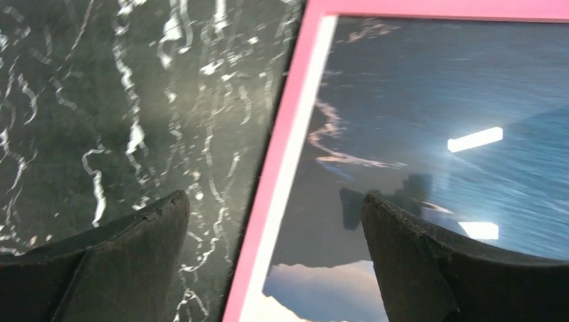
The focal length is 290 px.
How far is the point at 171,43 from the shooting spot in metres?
0.278

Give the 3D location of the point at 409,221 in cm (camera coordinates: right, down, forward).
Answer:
(4.7, 2.0, 10.3)

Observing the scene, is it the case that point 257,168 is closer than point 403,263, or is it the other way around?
point 403,263

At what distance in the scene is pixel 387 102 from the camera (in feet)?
0.944

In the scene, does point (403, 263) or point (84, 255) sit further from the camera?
point (403, 263)

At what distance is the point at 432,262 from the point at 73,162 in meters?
0.296

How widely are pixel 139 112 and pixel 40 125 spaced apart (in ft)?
0.266

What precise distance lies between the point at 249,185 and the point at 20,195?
0.681ft

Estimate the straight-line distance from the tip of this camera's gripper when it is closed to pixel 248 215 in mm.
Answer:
186

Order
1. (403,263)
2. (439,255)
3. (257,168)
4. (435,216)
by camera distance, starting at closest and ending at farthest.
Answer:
(439,255) < (403,263) < (435,216) < (257,168)

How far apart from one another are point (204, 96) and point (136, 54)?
7.2 centimetres

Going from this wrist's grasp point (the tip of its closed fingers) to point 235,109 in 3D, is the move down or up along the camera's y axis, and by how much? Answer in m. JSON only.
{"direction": "up", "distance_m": 0.076}

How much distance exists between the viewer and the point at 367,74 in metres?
0.298

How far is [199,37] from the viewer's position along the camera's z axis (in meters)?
0.285

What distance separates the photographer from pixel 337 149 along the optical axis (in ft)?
0.990

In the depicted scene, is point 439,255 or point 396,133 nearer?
point 439,255

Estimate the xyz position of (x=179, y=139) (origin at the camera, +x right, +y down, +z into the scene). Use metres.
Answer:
(-0.100, -0.025, 0.292)

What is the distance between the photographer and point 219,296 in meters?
0.329

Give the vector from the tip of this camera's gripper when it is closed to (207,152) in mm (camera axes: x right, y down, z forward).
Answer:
(-73, -29, 154)

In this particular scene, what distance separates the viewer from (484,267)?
61mm

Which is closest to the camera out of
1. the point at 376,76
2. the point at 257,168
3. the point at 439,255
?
the point at 439,255

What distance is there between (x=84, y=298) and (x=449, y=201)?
0.907ft

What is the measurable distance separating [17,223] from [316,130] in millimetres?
293

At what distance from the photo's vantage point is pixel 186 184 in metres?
0.300

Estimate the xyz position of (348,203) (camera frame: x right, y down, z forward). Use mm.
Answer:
(70, 40, 292)

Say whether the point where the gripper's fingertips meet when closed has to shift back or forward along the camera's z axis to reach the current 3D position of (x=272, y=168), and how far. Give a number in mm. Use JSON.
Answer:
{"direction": "forward", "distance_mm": 169}

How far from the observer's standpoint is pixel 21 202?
0.254 m
